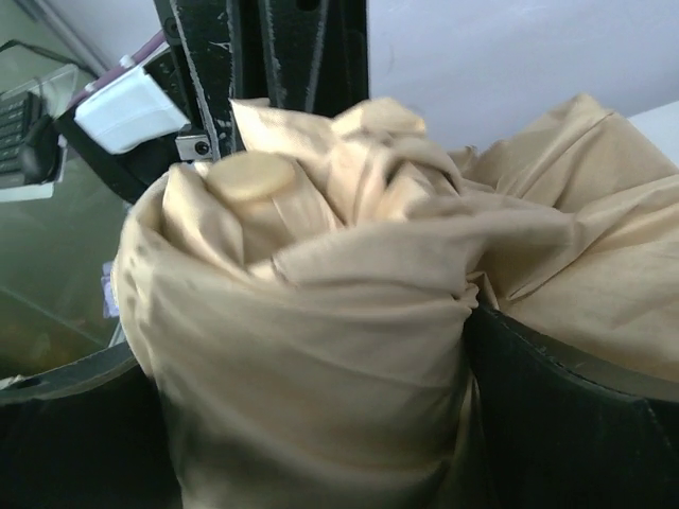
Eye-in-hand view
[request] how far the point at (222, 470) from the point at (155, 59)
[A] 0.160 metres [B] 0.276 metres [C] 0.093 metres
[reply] B
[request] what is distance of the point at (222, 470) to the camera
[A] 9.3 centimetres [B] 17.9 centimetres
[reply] A
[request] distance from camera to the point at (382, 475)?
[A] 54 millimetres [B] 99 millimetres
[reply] B
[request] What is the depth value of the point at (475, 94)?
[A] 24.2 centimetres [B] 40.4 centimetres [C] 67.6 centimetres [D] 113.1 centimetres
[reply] C
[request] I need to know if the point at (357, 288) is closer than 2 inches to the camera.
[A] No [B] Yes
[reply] A
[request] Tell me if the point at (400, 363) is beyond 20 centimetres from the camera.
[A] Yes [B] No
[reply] B
